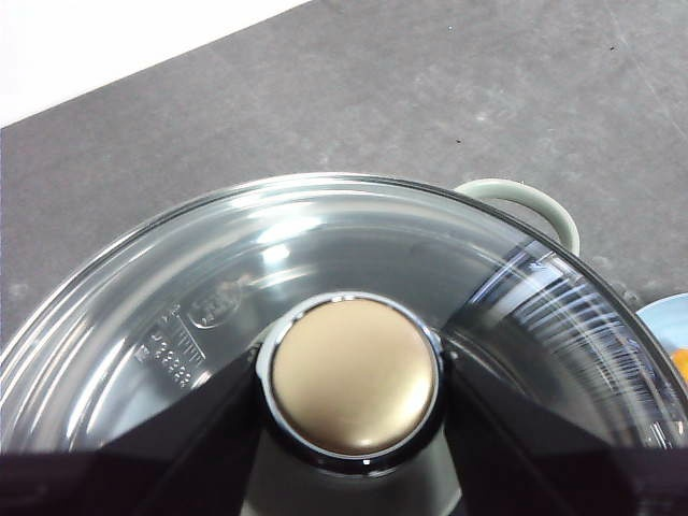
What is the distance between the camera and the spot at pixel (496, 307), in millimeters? The camera is 167 millimeters from the spot at pixel (496, 307).
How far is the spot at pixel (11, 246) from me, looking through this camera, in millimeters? I'd say 393 millimeters.
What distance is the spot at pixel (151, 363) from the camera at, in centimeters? Its depth is about 16.1 centimeters.
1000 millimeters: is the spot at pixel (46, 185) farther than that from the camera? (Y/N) N
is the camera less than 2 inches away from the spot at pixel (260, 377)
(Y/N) N
